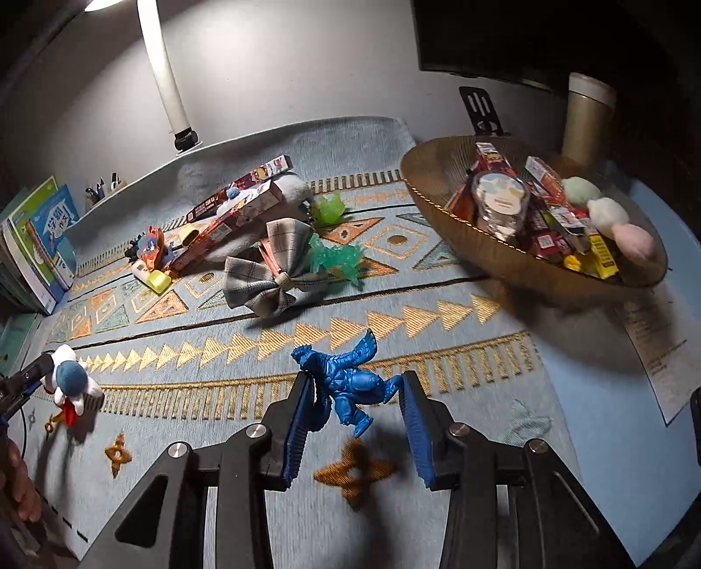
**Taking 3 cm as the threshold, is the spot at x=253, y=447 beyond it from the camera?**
yes

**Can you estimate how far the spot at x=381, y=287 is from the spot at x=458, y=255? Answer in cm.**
7.8 cm

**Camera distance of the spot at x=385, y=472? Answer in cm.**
12.6 cm

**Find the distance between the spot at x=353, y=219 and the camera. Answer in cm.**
28.3 cm

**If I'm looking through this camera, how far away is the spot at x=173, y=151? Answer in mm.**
332 mm

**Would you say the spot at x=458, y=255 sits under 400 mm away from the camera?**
yes

